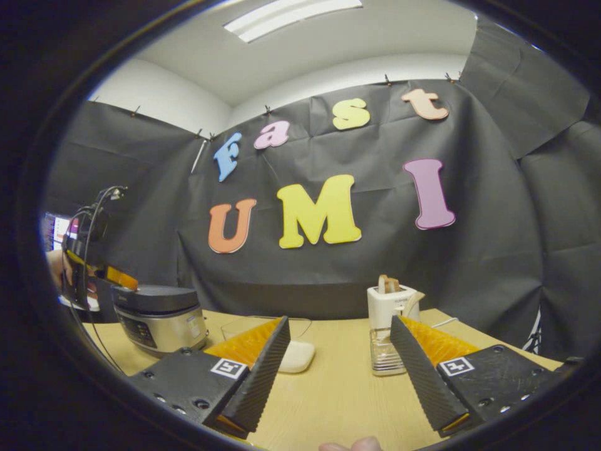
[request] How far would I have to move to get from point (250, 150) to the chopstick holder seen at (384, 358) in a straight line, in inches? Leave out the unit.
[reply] 49.6
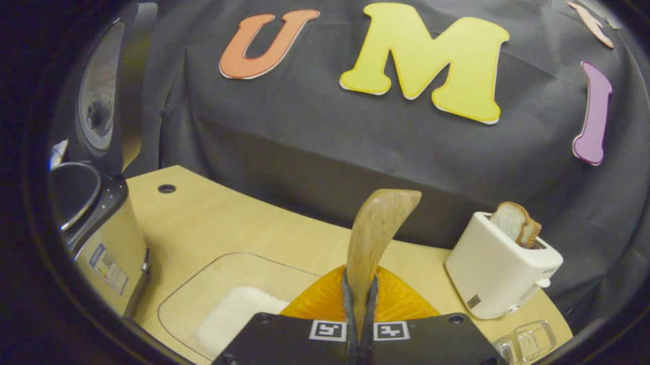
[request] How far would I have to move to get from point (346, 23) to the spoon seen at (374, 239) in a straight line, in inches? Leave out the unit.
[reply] 23.6
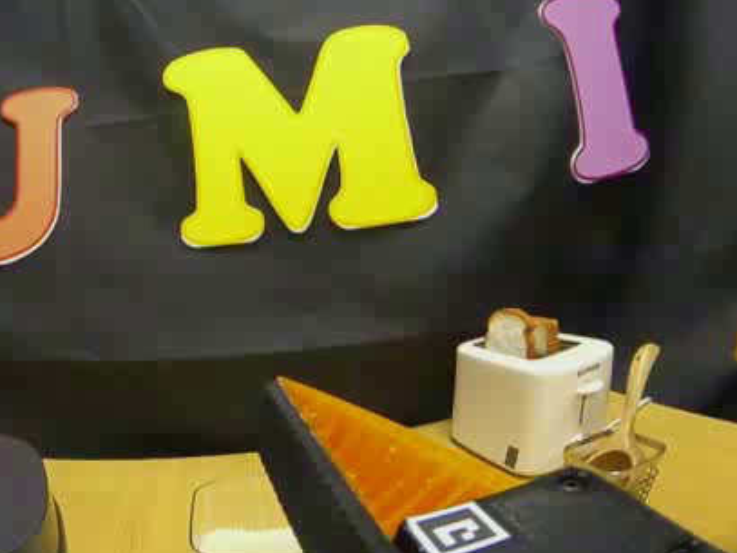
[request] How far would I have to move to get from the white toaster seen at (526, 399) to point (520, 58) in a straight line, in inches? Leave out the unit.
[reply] 18.7
